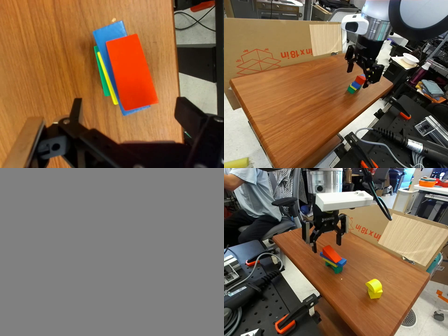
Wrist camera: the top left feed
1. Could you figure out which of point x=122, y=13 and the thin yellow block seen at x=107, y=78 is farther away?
Between the thin yellow block seen at x=107, y=78 and point x=122, y=13, the one that lies farther from the camera is point x=122, y=13.
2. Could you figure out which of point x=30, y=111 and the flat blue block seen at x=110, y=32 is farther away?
Between the flat blue block seen at x=110, y=32 and point x=30, y=111, the one that lies farther from the camera is point x=30, y=111.
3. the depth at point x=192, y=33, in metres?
From where the picture was taken, point x=192, y=33 is about 0.894m away.
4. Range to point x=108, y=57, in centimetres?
Relative to the camera, point x=108, y=57 sits at a depth of 16.3cm.
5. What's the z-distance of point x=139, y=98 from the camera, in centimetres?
Point x=139, y=98 lies at roughly 15.2cm from the camera.
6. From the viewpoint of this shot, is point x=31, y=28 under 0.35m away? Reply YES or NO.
YES.
